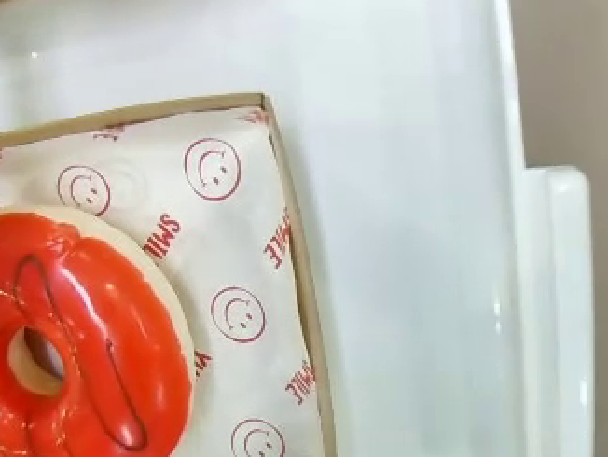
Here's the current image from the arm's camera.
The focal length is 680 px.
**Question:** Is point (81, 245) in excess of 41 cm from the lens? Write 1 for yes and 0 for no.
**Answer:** 0

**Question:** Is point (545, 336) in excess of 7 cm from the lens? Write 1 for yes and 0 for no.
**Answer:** 1

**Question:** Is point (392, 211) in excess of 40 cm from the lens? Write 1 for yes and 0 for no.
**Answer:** 0

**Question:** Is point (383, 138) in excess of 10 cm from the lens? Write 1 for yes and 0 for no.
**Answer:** 1

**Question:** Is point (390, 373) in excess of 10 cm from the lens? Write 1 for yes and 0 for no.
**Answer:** 1

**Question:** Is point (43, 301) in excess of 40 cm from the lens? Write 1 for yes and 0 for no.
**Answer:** 0

